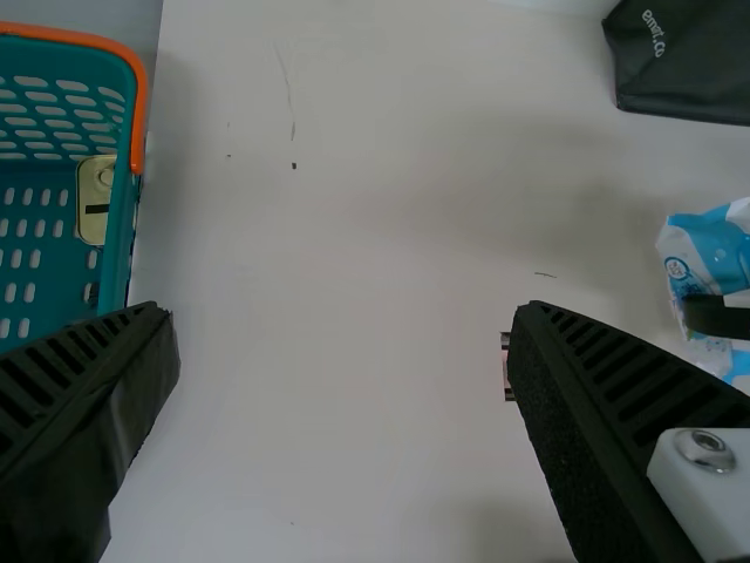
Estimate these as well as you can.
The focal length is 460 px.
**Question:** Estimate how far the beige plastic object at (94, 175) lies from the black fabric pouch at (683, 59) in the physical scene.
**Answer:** 0.613 meters

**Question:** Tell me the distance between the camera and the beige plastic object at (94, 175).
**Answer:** 0.475 meters

